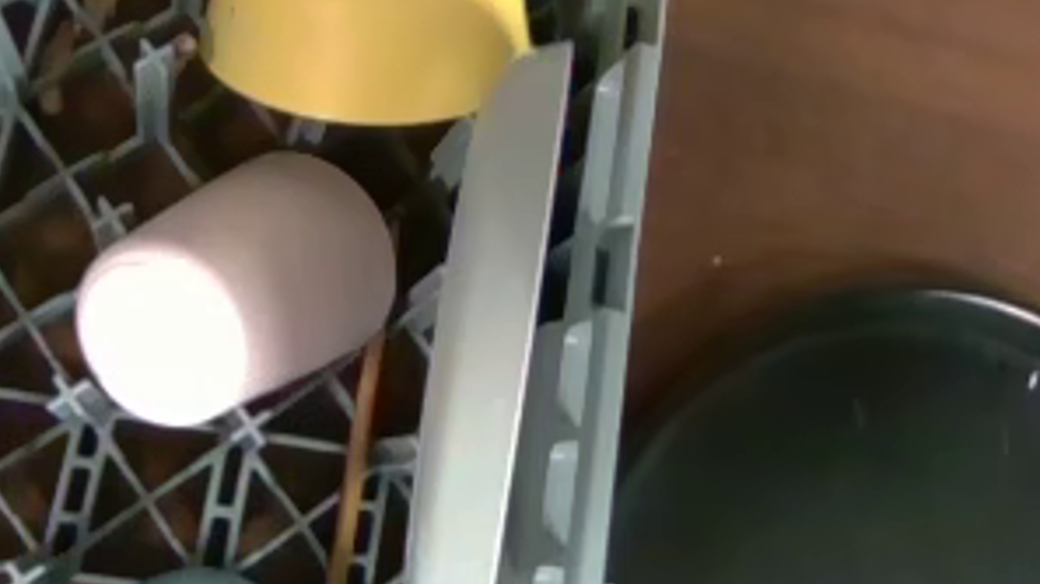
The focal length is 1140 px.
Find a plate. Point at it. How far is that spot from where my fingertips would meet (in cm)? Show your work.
Where the fingertips would meet: pixel (512, 564), depth ≈ 9.5 cm
Plate: pixel (495, 354), depth ≈ 27.2 cm
Ahead = object depth − fingertip depth = 27.2 − 9.5 = 17.7 cm
Right of the fingertips ≈ -0.6 cm
Down from the fingertips ≈ 1.2 cm
Distance = √(ahead² + right² + down²) = √(17.7² + (-0.6)² + 1.2²) = 17.8 cm
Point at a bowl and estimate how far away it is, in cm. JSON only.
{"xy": [365, 1], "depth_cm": 36.4}
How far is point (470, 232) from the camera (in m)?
0.280
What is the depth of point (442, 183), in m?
0.460
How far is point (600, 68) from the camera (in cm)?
44.5
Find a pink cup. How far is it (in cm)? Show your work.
Pixel: (236, 288)
Edges: (90, 363), (381, 217)
Size in pixels = √((381 − 90)² + (363 − 217)²) = 326 px
True size ≈ 10.4 cm
Distance = focal length × true size ÷ size in pixels = 1140 × 10.4 ÷ 326 = 36.4 cm
